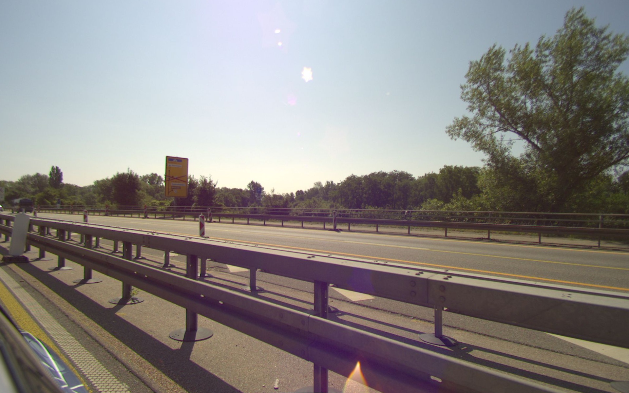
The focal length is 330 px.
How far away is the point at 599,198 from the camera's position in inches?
801

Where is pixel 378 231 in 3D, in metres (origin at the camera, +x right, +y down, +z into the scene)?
(4.13, 2.09, 19.67)

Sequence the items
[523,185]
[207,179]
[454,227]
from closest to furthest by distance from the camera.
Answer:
[454,227] → [523,185] → [207,179]

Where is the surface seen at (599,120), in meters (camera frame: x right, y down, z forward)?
(15.48, -3.91, 17.44)

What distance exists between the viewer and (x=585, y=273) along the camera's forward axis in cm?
847

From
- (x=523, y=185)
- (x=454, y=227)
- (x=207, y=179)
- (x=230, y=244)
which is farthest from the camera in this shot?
(x=207, y=179)

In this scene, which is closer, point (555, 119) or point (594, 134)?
point (594, 134)

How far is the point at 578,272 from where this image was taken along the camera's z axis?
8.60 m

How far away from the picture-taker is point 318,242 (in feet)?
47.9

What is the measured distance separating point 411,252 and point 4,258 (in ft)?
39.2

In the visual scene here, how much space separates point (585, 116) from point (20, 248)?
80.8 feet

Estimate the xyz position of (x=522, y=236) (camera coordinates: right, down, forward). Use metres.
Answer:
(10.67, 2.01, 16.36)

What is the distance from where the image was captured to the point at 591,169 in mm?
18424

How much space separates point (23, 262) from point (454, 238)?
1614 centimetres

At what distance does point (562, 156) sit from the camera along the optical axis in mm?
17639

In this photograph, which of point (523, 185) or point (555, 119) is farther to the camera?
point (523, 185)

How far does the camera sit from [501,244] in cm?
1383

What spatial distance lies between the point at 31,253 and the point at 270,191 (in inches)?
970

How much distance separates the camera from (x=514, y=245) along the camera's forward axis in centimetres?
1339

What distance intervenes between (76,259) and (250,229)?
1271 cm

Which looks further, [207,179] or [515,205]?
[207,179]

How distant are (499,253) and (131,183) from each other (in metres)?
53.7

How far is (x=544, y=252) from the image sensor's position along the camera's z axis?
11654 millimetres
